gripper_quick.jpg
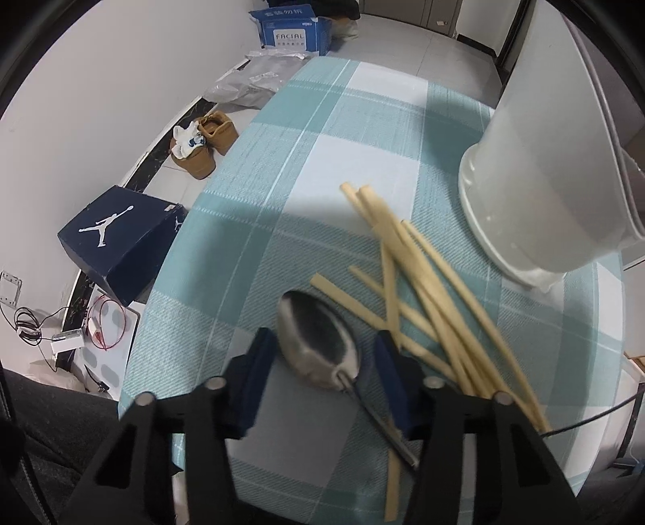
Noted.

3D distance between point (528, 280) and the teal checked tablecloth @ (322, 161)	6.1 inches
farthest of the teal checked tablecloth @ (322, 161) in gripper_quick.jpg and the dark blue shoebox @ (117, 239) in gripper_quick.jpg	The dark blue shoebox
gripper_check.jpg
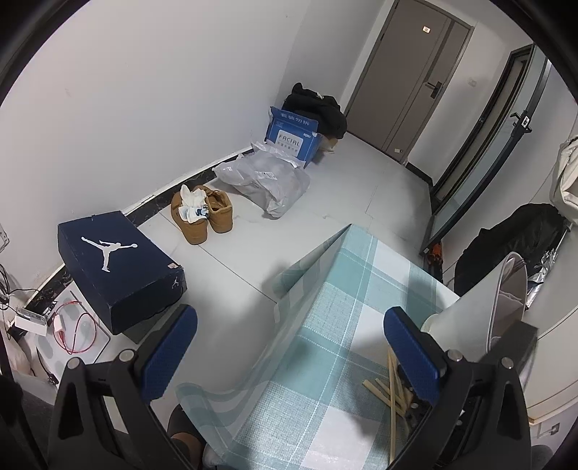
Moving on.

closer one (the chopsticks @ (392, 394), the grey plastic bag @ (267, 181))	The chopsticks
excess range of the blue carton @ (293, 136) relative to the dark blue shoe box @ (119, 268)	28.3 inches
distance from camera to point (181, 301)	23.2 inches
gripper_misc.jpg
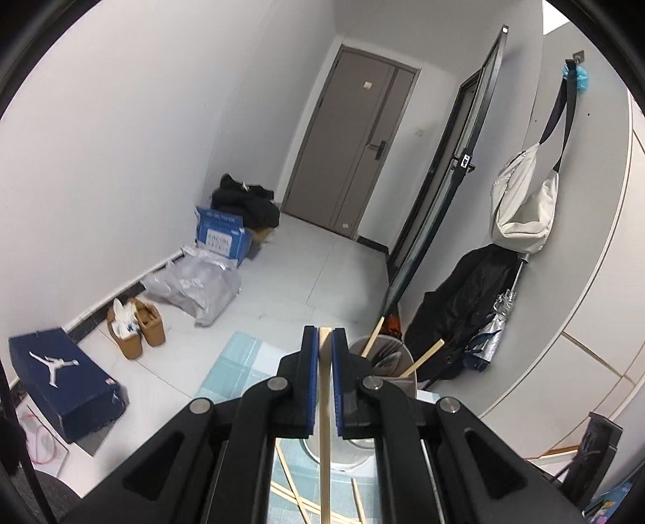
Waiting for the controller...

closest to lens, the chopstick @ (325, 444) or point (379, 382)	Point (379, 382)
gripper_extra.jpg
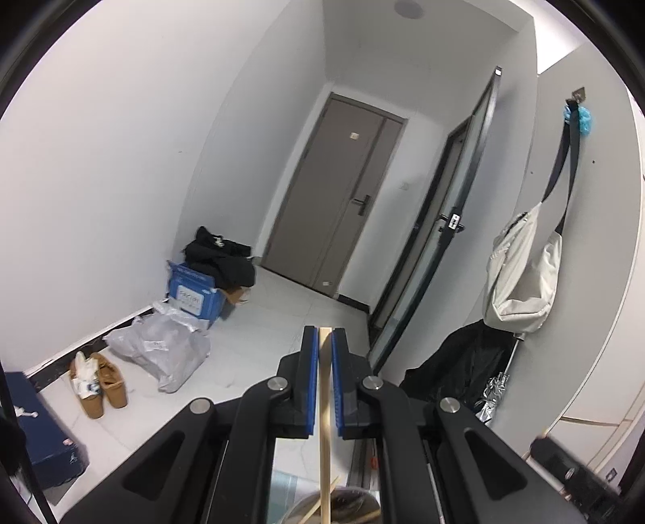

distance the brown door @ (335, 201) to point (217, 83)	65.0 inches
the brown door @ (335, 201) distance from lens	91.1 inches
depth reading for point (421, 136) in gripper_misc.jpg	78.2 inches
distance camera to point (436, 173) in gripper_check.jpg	76.2 inches
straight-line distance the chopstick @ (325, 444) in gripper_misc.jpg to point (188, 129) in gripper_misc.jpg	44.7 inches
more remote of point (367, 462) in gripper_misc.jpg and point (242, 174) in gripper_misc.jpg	Point (242, 174) in gripper_misc.jpg
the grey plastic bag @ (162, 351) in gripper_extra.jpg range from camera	28.9 inches
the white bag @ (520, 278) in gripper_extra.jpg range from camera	16.6 inches
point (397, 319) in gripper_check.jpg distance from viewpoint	3.6 inches
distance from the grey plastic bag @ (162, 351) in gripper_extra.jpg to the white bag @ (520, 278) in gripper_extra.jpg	43.1 inches
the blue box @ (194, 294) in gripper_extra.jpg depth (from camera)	44.4 inches
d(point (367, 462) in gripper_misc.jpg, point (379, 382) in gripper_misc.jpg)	12.4 inches
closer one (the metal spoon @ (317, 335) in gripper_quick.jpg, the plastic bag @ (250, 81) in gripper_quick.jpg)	The metal spoon
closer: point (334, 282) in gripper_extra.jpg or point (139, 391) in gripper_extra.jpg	Point (139, 391) in gripper_extra.jpg
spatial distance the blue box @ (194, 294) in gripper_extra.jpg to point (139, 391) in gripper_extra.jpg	22.9 inches
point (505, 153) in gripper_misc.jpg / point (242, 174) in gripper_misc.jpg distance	59.5 inches
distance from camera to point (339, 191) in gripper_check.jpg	48.9 inches
